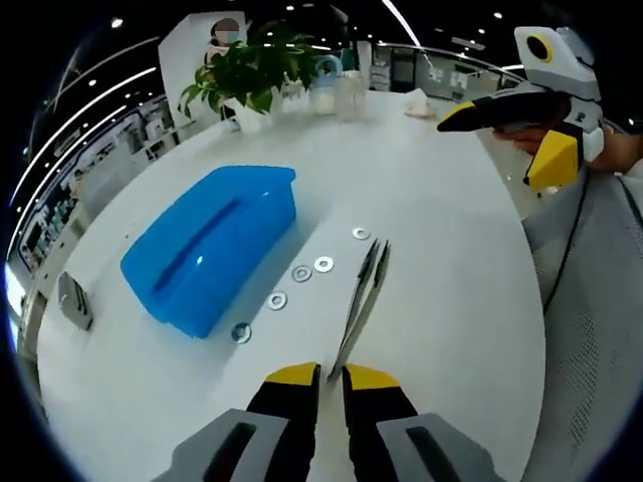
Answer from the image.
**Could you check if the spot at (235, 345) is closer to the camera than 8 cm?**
no

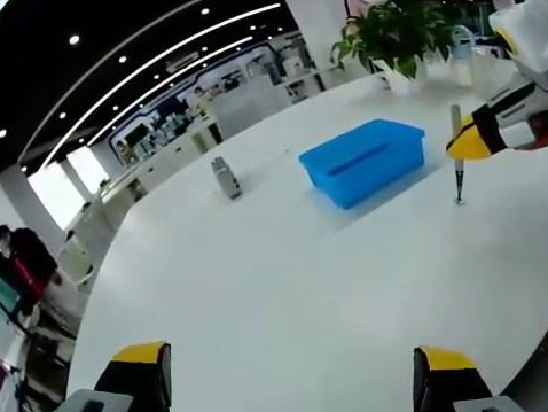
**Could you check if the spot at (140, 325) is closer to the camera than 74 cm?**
yes

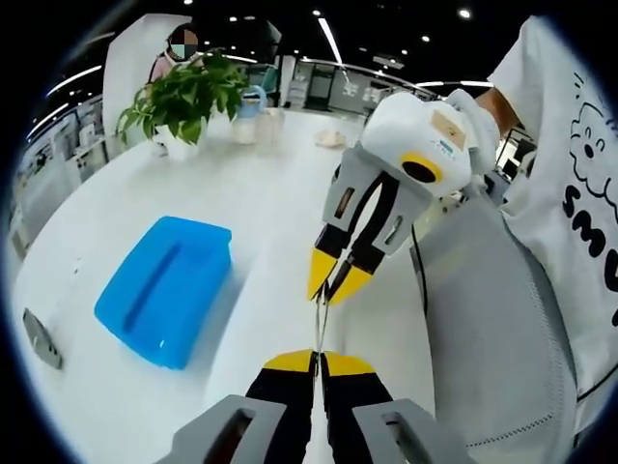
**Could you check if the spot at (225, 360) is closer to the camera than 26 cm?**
yes

